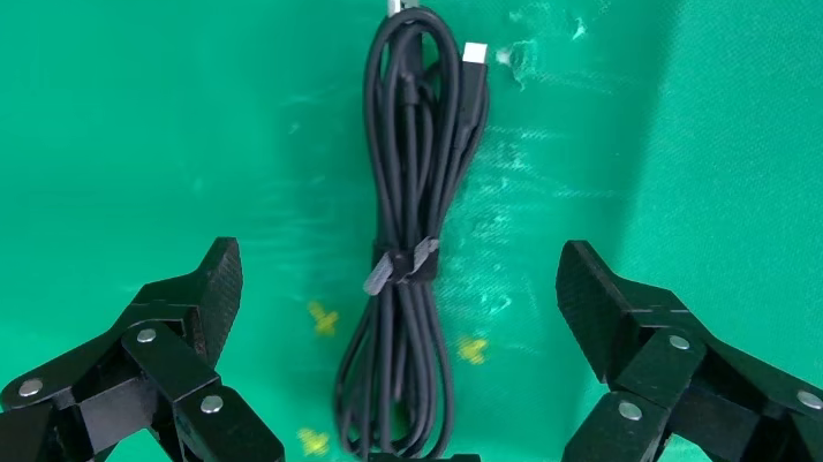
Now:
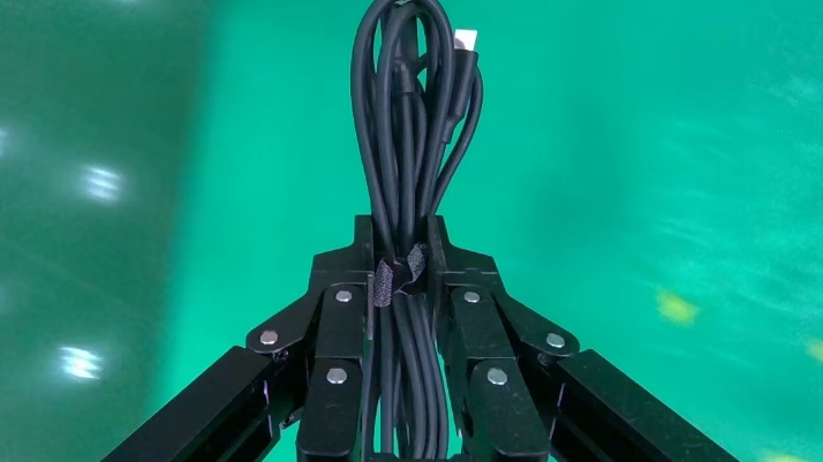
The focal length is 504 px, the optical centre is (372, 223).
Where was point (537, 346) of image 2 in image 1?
on the gripper
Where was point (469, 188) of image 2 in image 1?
[78, 200]
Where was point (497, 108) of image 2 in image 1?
[90, 94]
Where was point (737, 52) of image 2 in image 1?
[342, 13]
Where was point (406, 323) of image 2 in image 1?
moved
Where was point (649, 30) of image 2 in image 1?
out of view
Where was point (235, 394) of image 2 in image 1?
on the gripper
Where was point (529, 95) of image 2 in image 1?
[125, 74]
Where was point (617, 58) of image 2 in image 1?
[216, 22]
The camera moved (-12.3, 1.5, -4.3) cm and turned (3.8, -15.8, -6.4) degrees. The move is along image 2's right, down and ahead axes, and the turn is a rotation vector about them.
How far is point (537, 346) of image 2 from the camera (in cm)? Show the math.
In image 1: it moves with the camera, so can't triangulate
Depth ≈ 10.6 cm
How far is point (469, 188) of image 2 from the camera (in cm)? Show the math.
In image 1: (78, 200)
Lens distortion: small
With the camera's turn undone = (78, 200) rotated by (-3.8, 15.8, 6.4) degrees = (244, 212)
Disparity in x = 244 - 469 = -225 px
Pixels from centre = 244 - 372 = -128 px
Depth = (focal length * move right - pixels from centre * move ahead) / disparity = (504 * (-12.3) - (-128) * (-4.3)) / (-225) = (-6199.2 - 550.4) / (-225) = -6749.6 / (-225) = 30.0 cm
